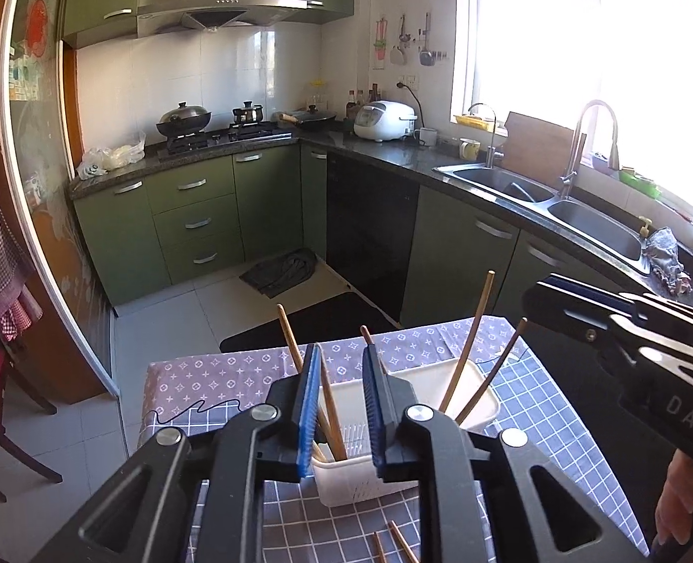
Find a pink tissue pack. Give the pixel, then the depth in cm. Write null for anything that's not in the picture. null
Camera-to-white plastic basket at (489, 406) range? Write null for anything that's not in the picture. ~20 centimeters
how about the small table at (221, 382), is it farther than 30 centimeters from the camera
Reply YES or NO. Write null for anything that's not in the picture. YES
